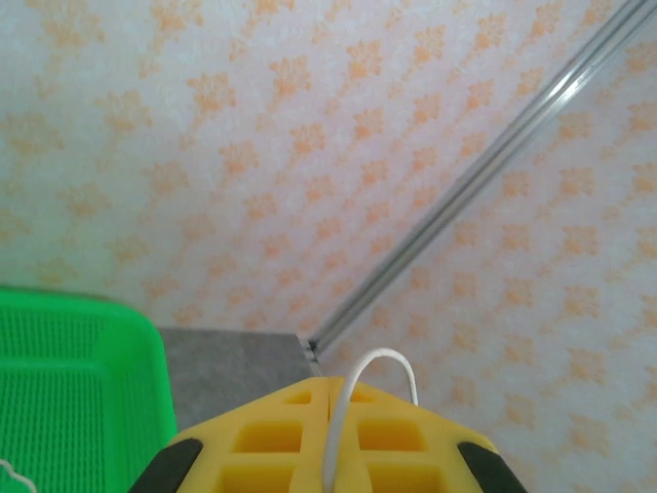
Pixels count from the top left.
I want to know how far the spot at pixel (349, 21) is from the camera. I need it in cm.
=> I'd estimate 45.4 cm.
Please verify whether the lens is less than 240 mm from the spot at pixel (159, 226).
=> no
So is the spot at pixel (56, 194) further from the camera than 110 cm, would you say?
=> no
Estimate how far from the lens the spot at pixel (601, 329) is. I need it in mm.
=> It's 573 mm away.
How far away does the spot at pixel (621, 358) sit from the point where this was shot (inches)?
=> I'd estimate 21.7 in.
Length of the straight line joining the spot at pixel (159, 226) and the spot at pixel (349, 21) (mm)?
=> I get 351 mm.
